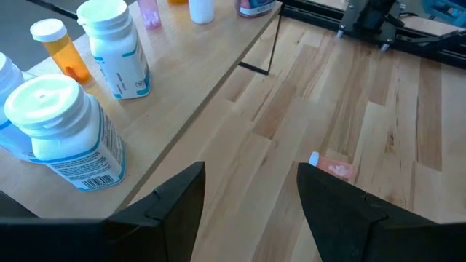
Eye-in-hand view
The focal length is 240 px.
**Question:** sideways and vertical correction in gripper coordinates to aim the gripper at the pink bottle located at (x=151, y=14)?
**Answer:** The sideways and vertical offset from the gripper's axis to the pink bottle located at (x=151, y=14) is 11.9 centimetres to the left and 9.6 centimetres up.

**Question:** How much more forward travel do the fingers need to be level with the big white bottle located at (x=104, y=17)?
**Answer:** Looks like 10.3 centimetres.

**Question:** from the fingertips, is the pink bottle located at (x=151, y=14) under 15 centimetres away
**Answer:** No.

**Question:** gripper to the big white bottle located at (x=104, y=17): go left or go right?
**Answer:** Easy: left.

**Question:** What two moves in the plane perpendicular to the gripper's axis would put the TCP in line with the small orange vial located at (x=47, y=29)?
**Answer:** Aligning the claw with the small orange vial located at (x=47, y=29) in gripper coordinates takes 17.7 centimetres to the left and 7.1 centimetres up.

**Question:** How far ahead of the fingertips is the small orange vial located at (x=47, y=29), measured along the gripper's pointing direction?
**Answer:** Looks like 13.0 centimetres.

